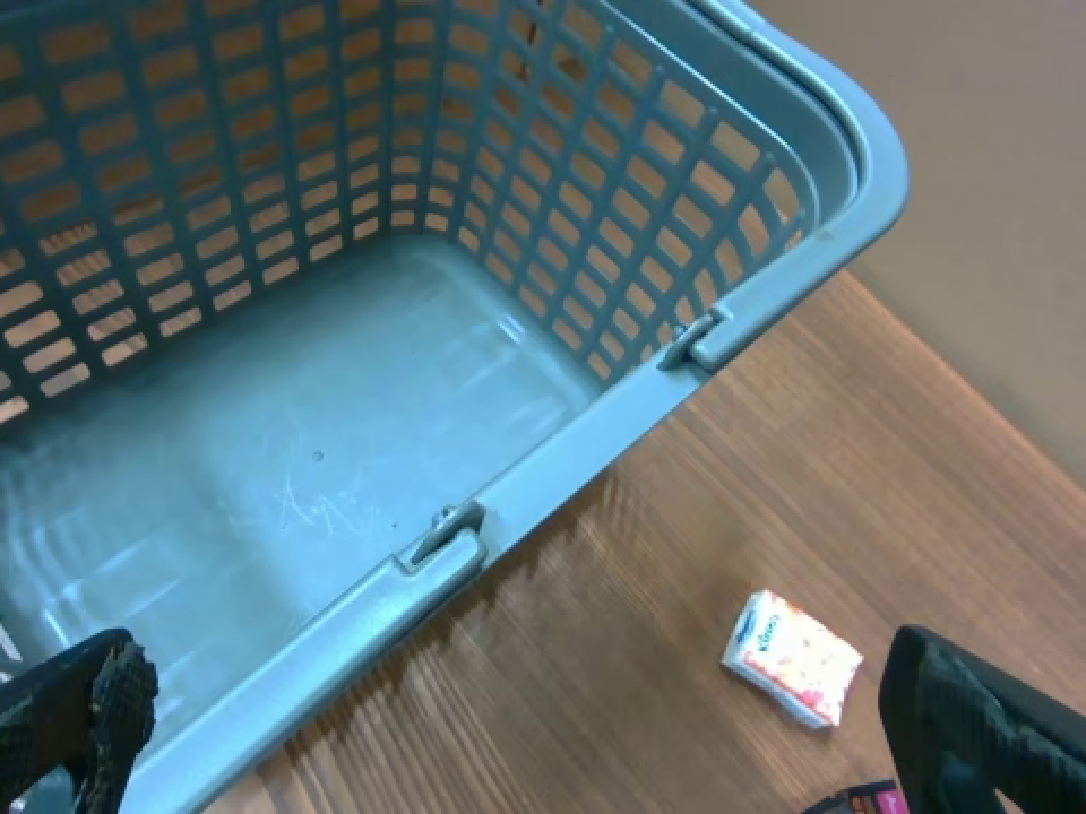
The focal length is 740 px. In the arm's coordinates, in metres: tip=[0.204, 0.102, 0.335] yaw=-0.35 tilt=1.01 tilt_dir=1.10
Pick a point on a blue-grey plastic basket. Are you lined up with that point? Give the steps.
Blue-grey plastic basket: at (562, 453)
Where the gripper would land if it went straight down: (388, 804)
Gap right in the image: about 0.028 m
Gap up in the image: about 0.074 m
Image right, in the arm's axes = (cos(yaw), sin(yaw)) = (cos(-0.35), sin(-0.35)) = (0.939, -0.343)
Image up, in the arm's axes = (-sin(yaw), cos(yaw)) = (0.343, 0.939)
Move = gap right * image right + gap up * image up = 0.028 * (0.939, -0.343) + 0.074 * (0.343, 0.939) = (0.052, 0.060) m
Target = tip + move = (0.204, 0.102) + (0.052, 0.060) = (0.256, 0.162) m
Distance to move = sqrt(0.052^2 + 0.060^2) = 0.079 m
Lined up (within 0.02 m)? 0.079 >= 0.02, so no
